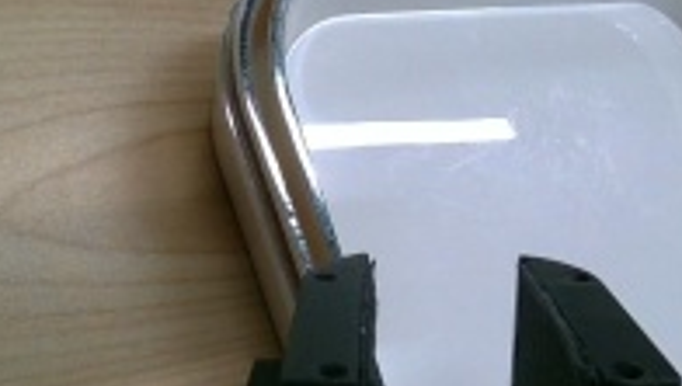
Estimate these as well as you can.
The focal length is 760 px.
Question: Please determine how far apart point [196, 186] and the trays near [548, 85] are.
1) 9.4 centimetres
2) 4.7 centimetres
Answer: 1)

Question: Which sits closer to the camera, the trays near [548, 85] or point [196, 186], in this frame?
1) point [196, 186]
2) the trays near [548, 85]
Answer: 1)

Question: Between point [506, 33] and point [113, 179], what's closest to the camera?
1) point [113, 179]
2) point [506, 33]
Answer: 1)

